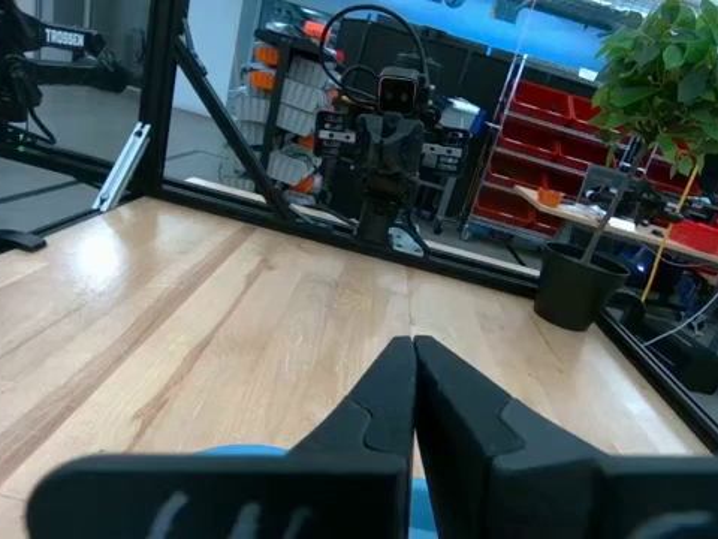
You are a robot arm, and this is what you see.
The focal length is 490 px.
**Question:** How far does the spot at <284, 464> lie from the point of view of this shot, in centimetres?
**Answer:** 3.5 cm

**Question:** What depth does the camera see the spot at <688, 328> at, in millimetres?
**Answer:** 3117 mm

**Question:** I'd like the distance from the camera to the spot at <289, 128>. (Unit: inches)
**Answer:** 106.3 in

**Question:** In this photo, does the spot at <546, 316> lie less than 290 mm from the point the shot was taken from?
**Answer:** no

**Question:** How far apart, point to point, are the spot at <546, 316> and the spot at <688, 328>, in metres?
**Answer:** 3.107 m

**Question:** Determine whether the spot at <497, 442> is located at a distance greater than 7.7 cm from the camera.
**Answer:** no

